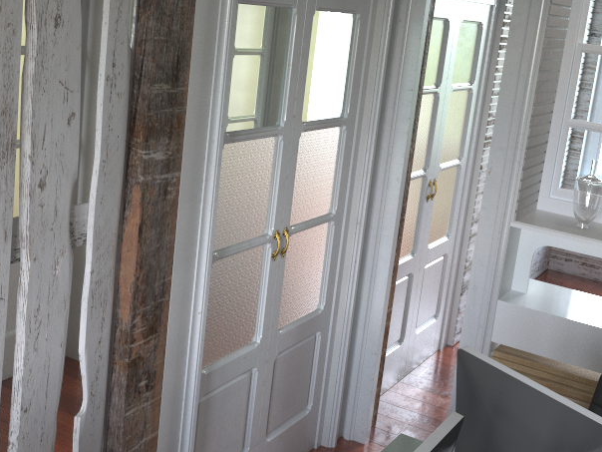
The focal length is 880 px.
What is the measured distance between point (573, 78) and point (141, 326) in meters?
2.18

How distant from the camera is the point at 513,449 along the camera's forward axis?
2.08 m

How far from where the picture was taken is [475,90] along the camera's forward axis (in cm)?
498

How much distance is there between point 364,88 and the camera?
12.1 feet

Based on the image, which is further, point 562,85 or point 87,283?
point 562,85

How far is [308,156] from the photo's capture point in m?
3.47

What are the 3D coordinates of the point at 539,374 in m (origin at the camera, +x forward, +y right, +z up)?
(3.71, 1.00, -0.62)

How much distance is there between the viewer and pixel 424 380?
4.96 m

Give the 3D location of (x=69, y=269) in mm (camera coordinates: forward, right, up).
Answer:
(2410, -623, -117)

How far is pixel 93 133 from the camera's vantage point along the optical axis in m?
4.43

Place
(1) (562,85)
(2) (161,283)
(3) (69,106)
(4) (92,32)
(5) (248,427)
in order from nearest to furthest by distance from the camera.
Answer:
(3) (69,106) → (2) (161,283) → (5) (248,427) → (1) (562,85) → (4) (92,32)

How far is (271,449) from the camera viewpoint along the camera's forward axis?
3731 mm

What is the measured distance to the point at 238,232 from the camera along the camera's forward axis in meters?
3.15

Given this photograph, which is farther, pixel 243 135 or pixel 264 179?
pixel 264 179

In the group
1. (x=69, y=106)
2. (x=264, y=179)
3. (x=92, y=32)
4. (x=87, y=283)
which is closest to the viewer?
(x=69, y=106)

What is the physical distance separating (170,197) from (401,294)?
228cm

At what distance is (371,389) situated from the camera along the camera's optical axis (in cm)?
413

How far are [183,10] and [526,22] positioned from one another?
1.58 metres

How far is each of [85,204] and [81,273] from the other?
2285mm

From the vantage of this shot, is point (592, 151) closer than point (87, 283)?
No

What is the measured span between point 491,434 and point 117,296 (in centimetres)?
116

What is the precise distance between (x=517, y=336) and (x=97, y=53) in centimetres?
240

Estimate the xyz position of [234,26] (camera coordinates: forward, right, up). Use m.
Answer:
(2.84, -0.21, 0.65)
